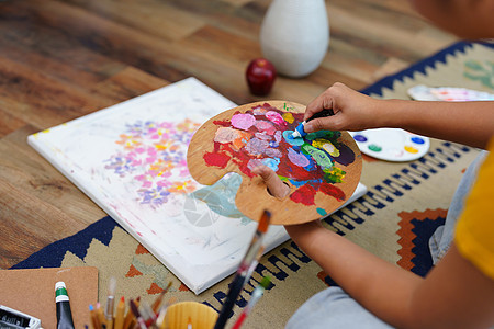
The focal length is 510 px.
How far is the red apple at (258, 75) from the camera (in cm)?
158.1
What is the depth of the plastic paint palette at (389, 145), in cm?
146.5
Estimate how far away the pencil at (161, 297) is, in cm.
67.3
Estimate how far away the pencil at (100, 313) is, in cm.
65.8
